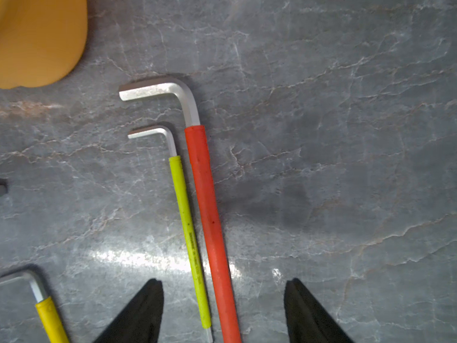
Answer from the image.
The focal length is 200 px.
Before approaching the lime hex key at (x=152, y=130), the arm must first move 4.9 cm to the left and 5.2 cm up.
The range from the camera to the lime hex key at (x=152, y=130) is 14.4 cm.
